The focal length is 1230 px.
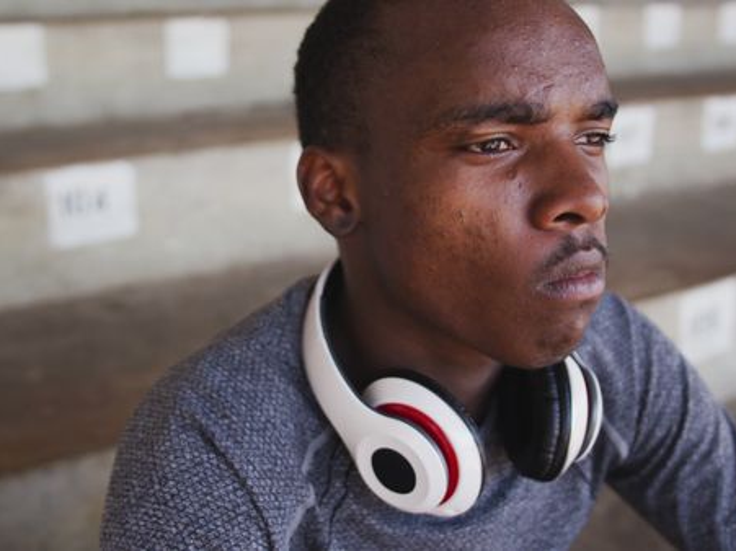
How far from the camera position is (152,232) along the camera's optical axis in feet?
6.09

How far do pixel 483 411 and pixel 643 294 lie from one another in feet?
3.06

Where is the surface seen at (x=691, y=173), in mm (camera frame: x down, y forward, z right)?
(-209, 2531, 663)

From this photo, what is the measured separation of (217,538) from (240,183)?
4.11 ft

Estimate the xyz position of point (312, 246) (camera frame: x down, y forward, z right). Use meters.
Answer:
(-0.05, 2.04, -0.09)

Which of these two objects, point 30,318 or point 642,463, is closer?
point 642,463

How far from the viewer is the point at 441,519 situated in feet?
2.72

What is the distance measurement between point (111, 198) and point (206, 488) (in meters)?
1.11

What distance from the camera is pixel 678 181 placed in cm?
251

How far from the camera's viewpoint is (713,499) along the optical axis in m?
0.96

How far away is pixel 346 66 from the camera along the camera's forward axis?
79cm

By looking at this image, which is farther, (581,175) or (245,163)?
(245,163)

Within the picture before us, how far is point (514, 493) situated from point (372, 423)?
0.16 metres

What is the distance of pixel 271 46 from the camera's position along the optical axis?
2.17 metres

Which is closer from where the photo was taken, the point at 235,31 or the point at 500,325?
the point at 500,325

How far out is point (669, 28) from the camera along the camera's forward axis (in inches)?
106

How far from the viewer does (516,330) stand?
0.75 meters

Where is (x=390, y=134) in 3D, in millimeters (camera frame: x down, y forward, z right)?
(-88, 764, 14)

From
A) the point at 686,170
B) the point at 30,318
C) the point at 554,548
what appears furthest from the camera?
the point at 686,170

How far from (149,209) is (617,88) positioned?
3.39ft

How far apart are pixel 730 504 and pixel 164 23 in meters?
1.37

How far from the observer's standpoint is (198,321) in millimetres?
1665

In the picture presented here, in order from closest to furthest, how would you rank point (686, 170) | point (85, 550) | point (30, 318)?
point (85, 550), point (30, 318), point (686, 170)
